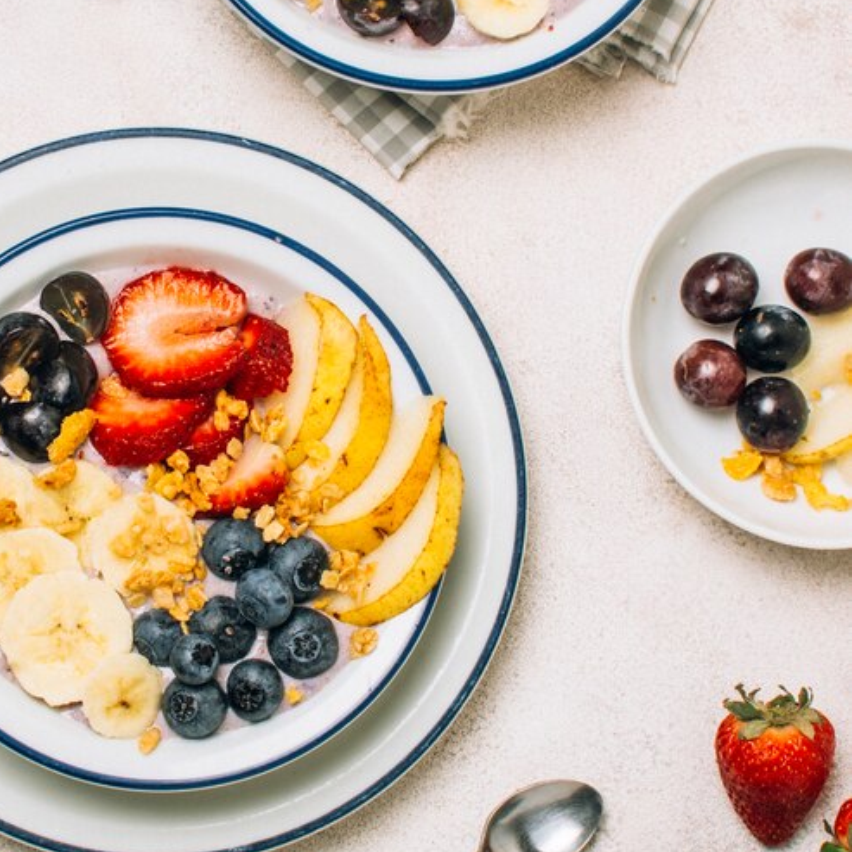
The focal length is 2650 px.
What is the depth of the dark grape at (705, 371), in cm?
77.7
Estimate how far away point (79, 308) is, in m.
0.750
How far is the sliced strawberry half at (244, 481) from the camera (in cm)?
74.6
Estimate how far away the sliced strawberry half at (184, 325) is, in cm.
75.2
